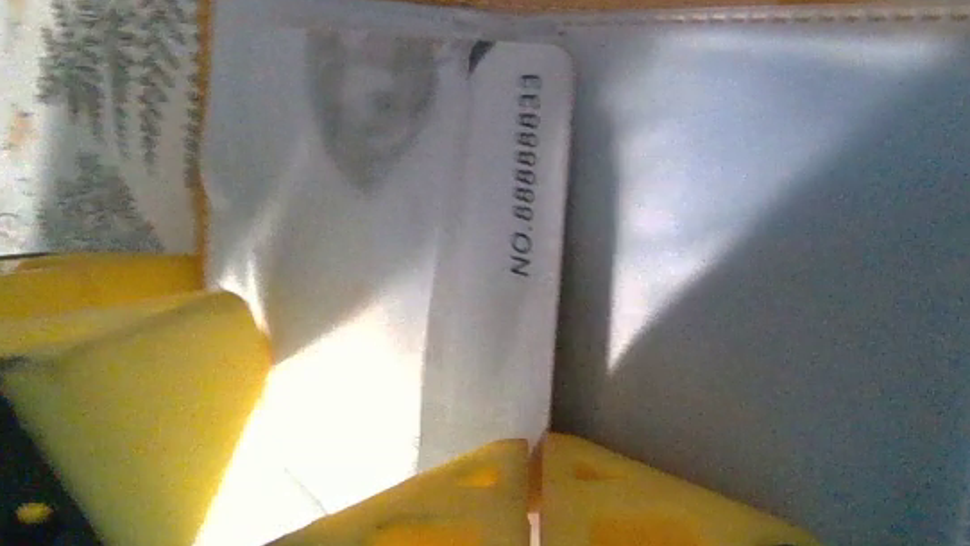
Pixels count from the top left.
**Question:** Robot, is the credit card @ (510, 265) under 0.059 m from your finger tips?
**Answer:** Yes.

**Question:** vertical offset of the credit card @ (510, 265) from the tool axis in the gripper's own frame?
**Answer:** 0.027 m up.

